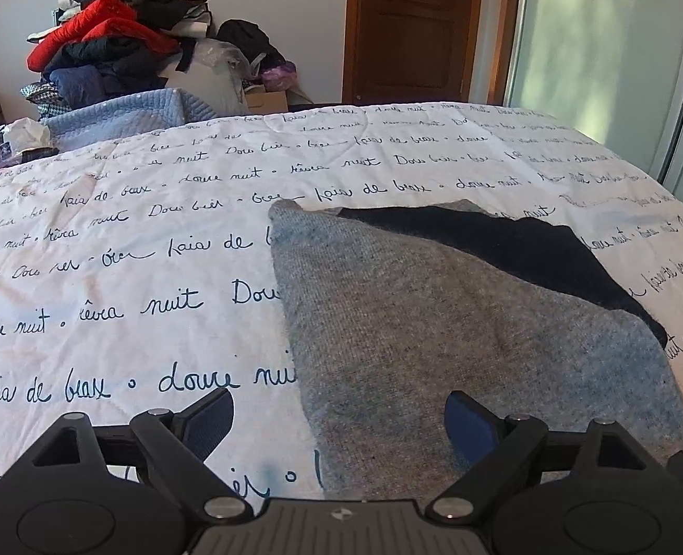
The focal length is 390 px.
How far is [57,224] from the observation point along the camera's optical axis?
33.9cm

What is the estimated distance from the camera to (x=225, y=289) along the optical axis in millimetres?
270

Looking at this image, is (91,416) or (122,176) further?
(122,176)

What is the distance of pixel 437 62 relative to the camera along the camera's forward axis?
7.540ft

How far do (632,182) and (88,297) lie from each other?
0.708 m

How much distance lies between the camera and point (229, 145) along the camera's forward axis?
0.479 meters

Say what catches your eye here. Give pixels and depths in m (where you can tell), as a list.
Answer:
- glass panel (632, 58)
- blue quilted basket (126, 116): 0.731 m
- white cover (136, 246): 0.308 m
- wooden door (413, 27): 2.107 m
- small grey knit garment (423, 319): 0.202 m

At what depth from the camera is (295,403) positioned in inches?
7.91

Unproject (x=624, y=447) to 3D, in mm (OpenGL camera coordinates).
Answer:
(68, -39, -68)

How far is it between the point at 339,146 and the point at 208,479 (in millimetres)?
462

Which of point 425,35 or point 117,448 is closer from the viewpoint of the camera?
point 117,448

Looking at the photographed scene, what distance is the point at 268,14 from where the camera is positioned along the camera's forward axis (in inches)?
73.93

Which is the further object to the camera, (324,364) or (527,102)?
(527,102)

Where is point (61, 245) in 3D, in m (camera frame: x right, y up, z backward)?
(-0.274, 0.037, -0.310)

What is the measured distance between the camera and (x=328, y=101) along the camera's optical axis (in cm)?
234.3

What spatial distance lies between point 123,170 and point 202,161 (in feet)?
0.359

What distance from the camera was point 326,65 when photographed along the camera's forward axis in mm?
2177

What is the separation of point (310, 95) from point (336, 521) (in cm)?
252.9
